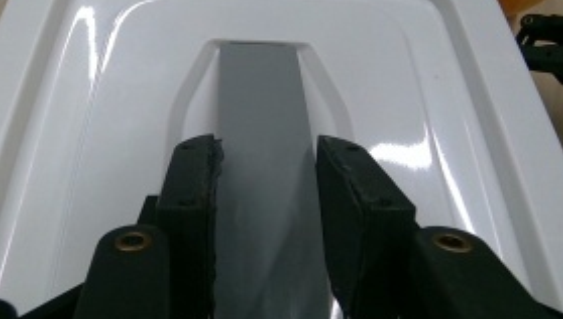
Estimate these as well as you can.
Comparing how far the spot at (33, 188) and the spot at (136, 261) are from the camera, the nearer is the spot at (136, 261).
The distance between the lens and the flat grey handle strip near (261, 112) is 4.4 inches.
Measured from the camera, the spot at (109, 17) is 5.9 inches away.
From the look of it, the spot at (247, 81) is 4.6 inches from the camera.
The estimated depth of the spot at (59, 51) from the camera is 5.3 inches.
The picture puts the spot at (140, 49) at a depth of 5.7 inches.
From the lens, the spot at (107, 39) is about 5.7 inches away.
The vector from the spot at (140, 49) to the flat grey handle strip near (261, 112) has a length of 2.4 inches.
